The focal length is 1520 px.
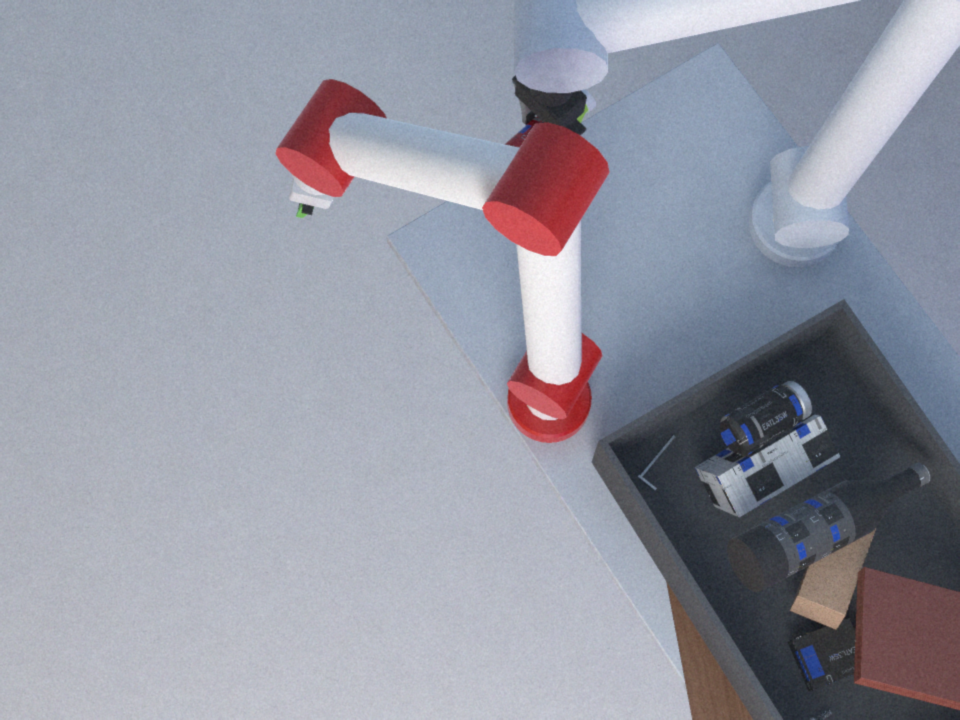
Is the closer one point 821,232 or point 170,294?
point 821,232

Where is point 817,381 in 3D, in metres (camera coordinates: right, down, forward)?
(0.485, 0.031, 2.179)

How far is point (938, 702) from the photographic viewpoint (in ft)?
6.347

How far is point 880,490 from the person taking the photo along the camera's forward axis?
2001 millimetres

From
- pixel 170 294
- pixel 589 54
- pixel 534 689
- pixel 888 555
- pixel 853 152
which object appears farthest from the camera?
pixel 170 294

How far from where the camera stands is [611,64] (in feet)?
10.704

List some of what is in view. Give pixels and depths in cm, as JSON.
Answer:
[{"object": "box", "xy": [767, 467], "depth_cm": 204.1}, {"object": "hex key", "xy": [653, 462], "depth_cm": 213.5}]

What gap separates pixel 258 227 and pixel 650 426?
1.313 m

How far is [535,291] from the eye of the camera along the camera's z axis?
1680 mm

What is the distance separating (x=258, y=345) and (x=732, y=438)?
1.308 meters

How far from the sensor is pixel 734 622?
2.074 m

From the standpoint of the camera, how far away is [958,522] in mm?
2102

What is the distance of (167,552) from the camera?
9.633 feet

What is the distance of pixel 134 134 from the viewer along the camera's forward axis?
3.204m

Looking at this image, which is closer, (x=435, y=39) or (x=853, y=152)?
(x=853, y=152)

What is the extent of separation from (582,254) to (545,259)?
2.159 feet

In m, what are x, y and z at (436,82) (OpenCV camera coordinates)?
(-0.093, -0.595, 3.246)

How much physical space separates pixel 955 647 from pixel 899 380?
36.0cm
